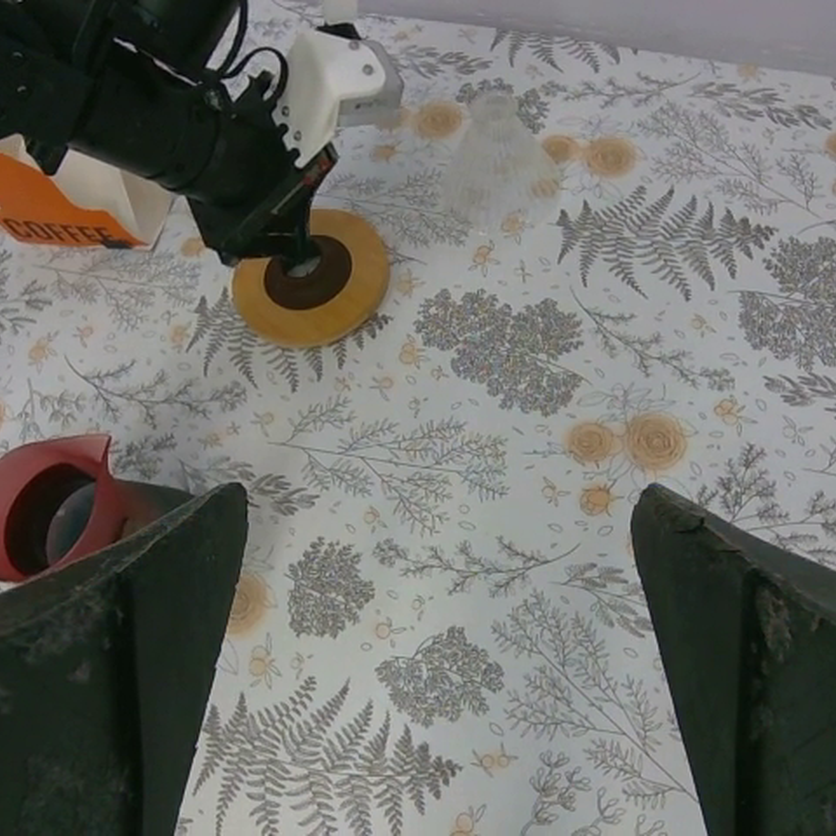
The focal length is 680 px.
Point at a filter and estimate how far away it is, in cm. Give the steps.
Pixel: (502, 175)
Edge pixels: (458, 149), (559, 187)
Apparent size = √((559 - 458)² + (187 - 149)²) = 108 px
Physical size ≈ 8.8 cm
Distance from the camera = focal length · physical size / apparent size = 680 · 8.8 / 108 = 55.4 cm
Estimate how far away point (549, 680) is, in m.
0.398
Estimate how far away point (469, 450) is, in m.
0.457
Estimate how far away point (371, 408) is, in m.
0.478
